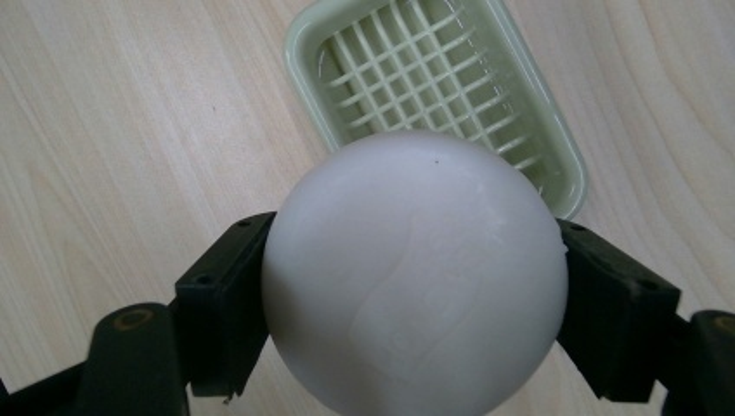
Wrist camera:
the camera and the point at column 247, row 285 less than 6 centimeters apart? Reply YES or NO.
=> NO
